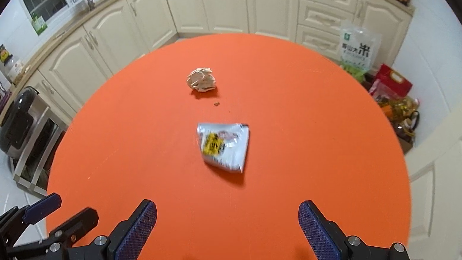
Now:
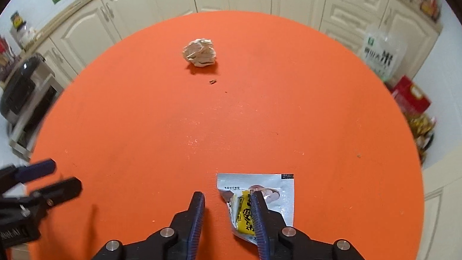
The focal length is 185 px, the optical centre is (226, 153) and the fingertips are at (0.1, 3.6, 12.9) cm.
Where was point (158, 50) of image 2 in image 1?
[160, 78]
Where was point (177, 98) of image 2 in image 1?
[189, 121]
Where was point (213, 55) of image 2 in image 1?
[213, 80]
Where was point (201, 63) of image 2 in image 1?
[203, 88]
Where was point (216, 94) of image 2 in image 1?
[221, 114]
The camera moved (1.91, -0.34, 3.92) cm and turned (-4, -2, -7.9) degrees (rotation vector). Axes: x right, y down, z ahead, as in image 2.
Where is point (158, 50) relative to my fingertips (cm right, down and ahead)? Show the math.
In image 1: (160, 78)
Lens distortion: too large to triangulate
Depth by eye ≈ 22.2 cm
Right of the camera ≈ -9.7 cm
Down from the camera ≈ -14.8 cm
From the fingertips = (right, down, depth) - fingertips = (-9.7, -14.8, 22.2) - (0.1, 3.6, 12.9) = (-9.8, -18.4, 9.3) cm
If I closed now, would that point be between the fingertips? no
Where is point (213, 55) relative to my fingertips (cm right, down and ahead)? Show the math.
In image 1: (213, 80)
Lens distortion: too large to triangulate
Depth by eye ≈ 18.2 cm
Right of the camera ≈ -1.3 cm
Down from the camera ≈ -10.8 cm
From the fingertips = (right, down, depth) - fingertips = (-1.3, -10.8, 18.2) - (0.1, 3.6, 12.9) = (-1.4, -14.4, 5.3) cm
If I closed now, would that point be between the fingertips? no
